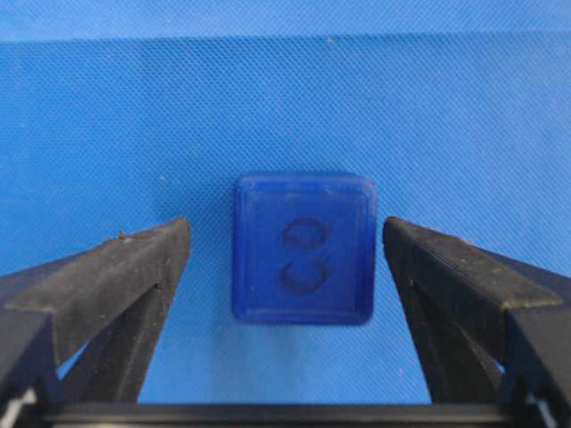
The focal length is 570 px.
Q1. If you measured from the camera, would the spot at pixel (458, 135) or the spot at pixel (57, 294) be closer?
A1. the spot at pixel (57, 294)

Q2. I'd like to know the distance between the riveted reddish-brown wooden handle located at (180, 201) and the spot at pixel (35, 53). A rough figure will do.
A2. There isn't a riveted reddish-brown wooden handle in this view.

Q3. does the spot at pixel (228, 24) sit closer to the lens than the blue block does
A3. no

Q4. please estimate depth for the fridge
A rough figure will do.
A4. I can't find the fridge in this picture.

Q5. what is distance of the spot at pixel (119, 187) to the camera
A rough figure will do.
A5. ~19cm

